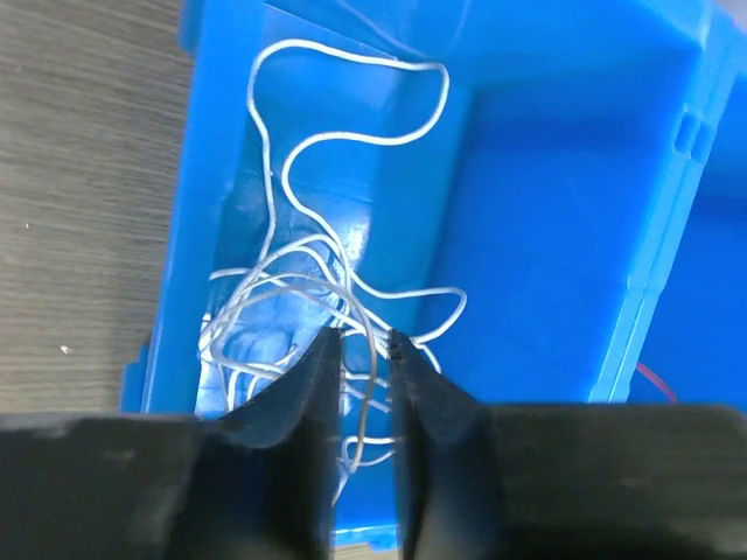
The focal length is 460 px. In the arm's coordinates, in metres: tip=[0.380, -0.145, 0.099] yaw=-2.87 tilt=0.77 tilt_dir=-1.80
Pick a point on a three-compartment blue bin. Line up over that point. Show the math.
Three-compartment blue bin: at (543, 201)
Spot straight below the gripper: (303, 293)
Error right in the image ≈ 0.085 m
Error up in the image ≈ 0.042 m
Image right, in the arm's axes = (cos(yaw), sin(yaw)) = (cos(-2.87), sin(-2.87)) = (-0.963, -0.268)
Image up, in the arm's axes = (-sin(yaw), cos(yaw)) = (0.268, -0.963)
Move = error right × image right + error up × image up = 0.085 × (-0.963, -0.268) + 0.042 × (0.268, -0.963) = (-0.071, -0.063) m
Target = tip + move = (0.380, -0.145) + (-0.071, -0.063) = (0.309, -0.208) m
Length of the move = √((-0.071)² + (-0.063)²) = 0.095 m
Lined up before moving (within 0.02 m)? 0.095 ≥ 0.02, so no
